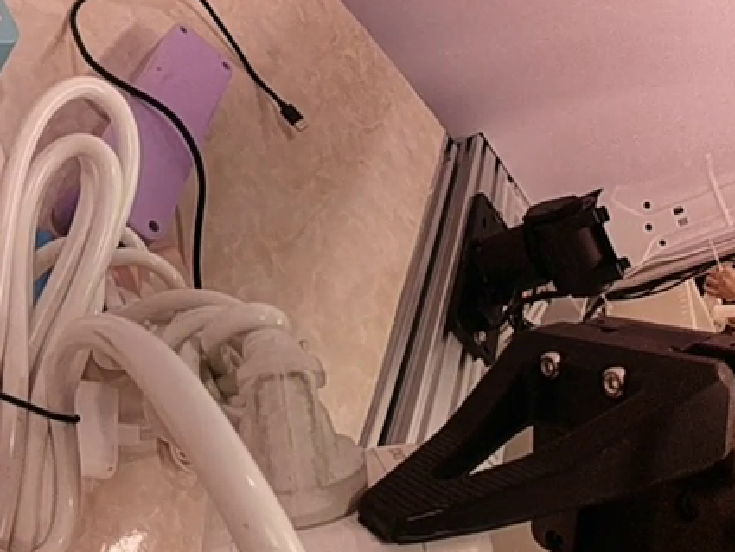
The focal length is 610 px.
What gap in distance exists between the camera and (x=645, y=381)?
0.12 meters

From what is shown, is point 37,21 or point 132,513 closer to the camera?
point 132,513

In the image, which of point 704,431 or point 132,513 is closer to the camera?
point 704,431

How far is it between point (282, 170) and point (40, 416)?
11.93 inches

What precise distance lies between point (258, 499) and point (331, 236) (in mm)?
371

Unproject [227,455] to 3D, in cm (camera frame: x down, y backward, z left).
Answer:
(2.4, -7.8, 1.9)

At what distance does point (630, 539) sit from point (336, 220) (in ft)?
1.12

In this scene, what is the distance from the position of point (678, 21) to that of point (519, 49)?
7.26 inches

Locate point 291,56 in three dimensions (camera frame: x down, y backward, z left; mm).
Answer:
(-182, -481, 60)

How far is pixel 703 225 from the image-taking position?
0.45 meters

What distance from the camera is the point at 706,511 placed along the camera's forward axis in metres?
0.13

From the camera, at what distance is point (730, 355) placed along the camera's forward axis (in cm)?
12.9

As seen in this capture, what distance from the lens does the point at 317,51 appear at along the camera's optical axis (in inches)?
20.32

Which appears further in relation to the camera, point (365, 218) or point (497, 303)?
point (497, 303)

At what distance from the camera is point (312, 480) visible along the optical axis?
0.365 feet

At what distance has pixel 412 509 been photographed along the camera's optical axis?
0.11 meters

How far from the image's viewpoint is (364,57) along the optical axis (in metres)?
0.58

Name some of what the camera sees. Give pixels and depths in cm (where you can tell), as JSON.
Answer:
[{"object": "thick white cord", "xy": [194, 436]}, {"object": "round white plug", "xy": [281, 402], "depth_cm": 11.8}]
